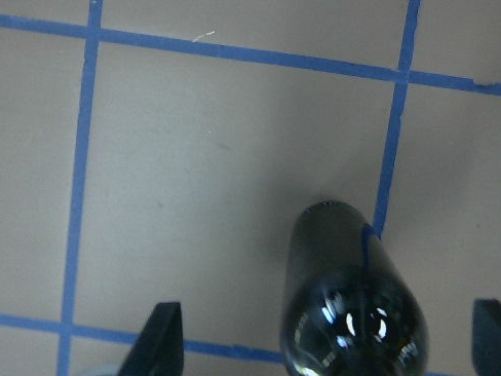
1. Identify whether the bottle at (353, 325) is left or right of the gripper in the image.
right
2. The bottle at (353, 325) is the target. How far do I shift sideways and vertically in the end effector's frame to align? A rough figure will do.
right: 2 cm, down: 3 cm
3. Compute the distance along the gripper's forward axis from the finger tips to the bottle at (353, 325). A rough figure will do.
4 cm
